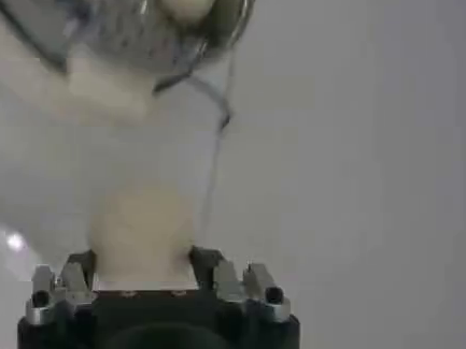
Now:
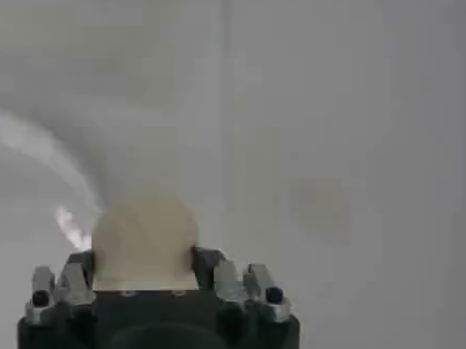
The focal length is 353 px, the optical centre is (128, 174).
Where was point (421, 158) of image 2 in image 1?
[369, 330]
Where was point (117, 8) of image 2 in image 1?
[119, 153]
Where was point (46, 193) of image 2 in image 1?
[16, 302]
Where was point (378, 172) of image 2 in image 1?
[326, 336]
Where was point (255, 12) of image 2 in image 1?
[235, 175]
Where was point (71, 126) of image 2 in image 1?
[54, 245]
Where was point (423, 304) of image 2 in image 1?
out of view
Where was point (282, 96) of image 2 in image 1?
[246, 250]
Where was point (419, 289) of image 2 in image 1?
out of view
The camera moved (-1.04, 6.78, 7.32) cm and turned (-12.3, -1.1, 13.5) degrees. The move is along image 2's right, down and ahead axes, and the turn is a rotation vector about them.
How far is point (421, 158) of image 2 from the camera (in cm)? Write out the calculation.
Match in image 1: (369, 330)
Lens distortion: too large to triangulate
Estimated depth: about 65.5 cm
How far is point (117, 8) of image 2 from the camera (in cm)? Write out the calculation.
Match in image 1: (119, 153)
Lens distortion: small
Without the rotation = (119, 153) rotated by (12.3, 1.1, -13.5) degrees = (112, 78)
Disparity in y = 78 - 8 = 70 px
Pixels from centre = 78 - 174 = -96 px
Depth = (focal length * move down - pixels from centre * move ahead) / disparity = (353 * 6.78 - (-96) * 7.32) / 70 = (2393.34 - (-702.72)) / 70 = 3096.06 / 70 = 44.2 cm
